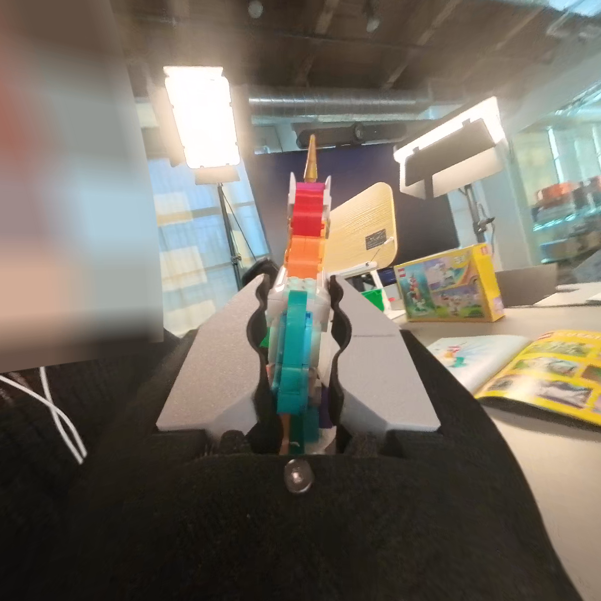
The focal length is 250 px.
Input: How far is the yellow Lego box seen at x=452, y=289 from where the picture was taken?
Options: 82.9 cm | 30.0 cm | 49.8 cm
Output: 49.8 cm
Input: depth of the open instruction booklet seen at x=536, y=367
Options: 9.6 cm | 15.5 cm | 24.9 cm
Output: 24.9 cm
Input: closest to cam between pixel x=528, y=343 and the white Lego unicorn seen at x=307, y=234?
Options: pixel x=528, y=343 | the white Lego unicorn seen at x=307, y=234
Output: the white Lego unicorn seen at x=307, y=234
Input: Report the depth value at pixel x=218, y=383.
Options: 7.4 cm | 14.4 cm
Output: 7.4 cm
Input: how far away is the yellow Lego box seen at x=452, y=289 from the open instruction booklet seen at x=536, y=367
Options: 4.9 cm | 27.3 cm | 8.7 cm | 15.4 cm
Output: 27.3 cm
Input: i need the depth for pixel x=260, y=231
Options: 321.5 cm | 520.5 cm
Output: 321.5 cm
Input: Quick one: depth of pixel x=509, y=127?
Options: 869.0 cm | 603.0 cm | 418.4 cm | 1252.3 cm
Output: 418.4 cm
